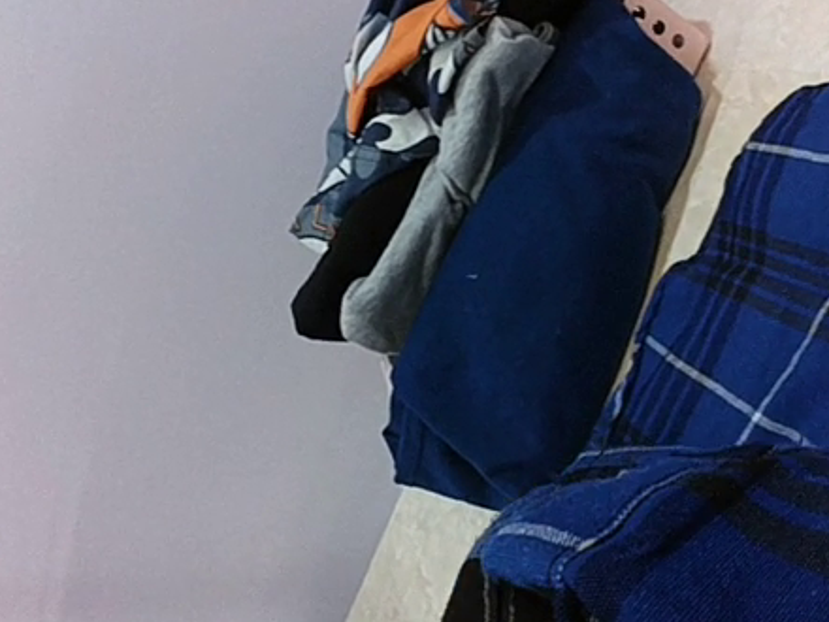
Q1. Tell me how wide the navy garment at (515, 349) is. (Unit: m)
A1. ~0.102 m.

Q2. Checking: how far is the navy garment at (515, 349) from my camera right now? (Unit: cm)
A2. ~32.3 cm.

